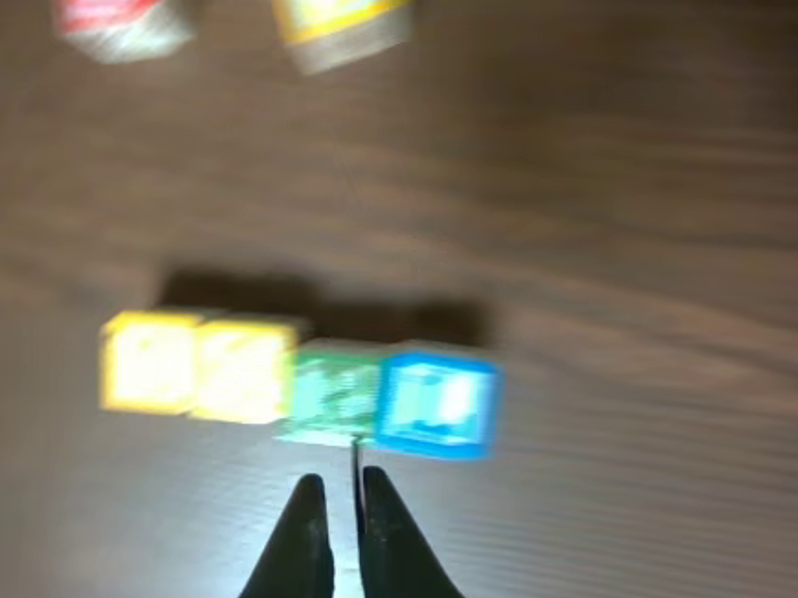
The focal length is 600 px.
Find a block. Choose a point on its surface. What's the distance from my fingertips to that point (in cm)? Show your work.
Where the fingertips would meet: pixel (323, 522), depth ≈ 9.5 cm
Block: pixel (443, 386), depth ≈ 17.9 cm
Ahead = object depth − fingertip depth = 17.9 − 9.5 = 8.4 cm
Right of the fingertips ≈ 3.6 cm
Down from the fingertips ≈ -1.0 cm
Distance = √(ahead² + right² + down²) = √(8.4² + 3.6² + (-1.0)²) = 9.2 cm
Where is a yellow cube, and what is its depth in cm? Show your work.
Position in the image: (149, 340)
Opposite edges: (146, 411), (153, 312)
Span in pixels = √((153 − 146)² + (411 − 312)²) = 99 px
Physical span ≈ 3.2 cm
Depth = focal length × physical span / span in pixels = 600 × 3.2 / 99 = 19.4 cm
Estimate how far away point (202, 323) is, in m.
0.195
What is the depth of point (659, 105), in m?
0.192
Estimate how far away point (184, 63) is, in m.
0.217
